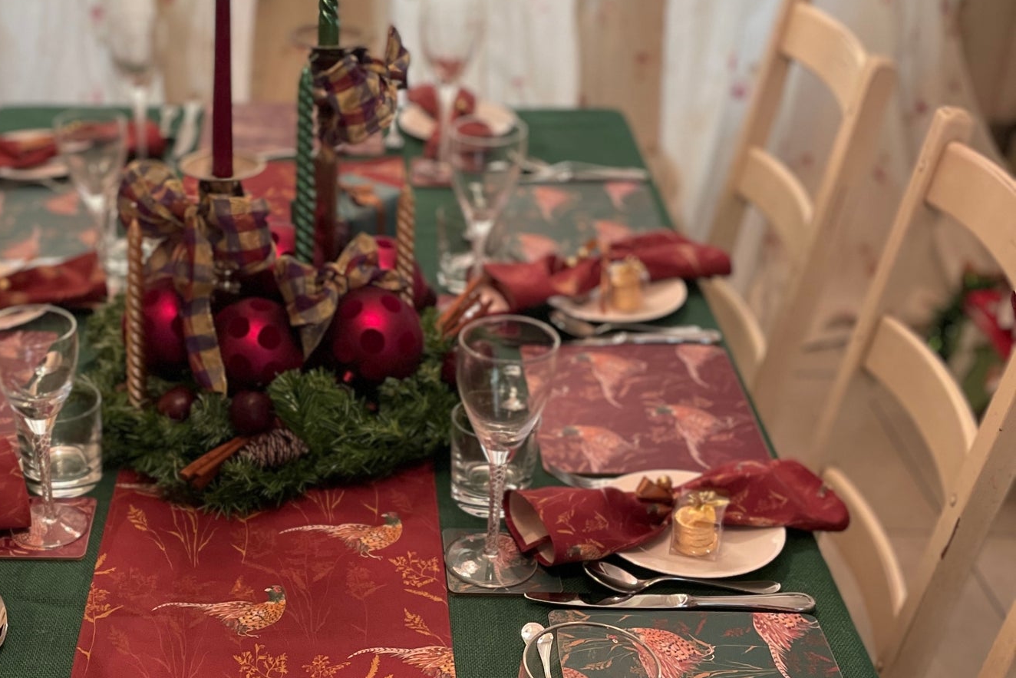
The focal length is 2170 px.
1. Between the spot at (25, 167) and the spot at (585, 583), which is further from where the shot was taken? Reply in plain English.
The spot at (25, 167) lies farther out.
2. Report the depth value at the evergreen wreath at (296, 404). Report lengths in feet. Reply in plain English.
Maybe 5.8 feet.
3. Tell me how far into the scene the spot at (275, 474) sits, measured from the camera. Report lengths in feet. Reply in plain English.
Close to 5.7 feet.
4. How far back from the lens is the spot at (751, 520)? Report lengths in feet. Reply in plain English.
Around 5.5 feet.
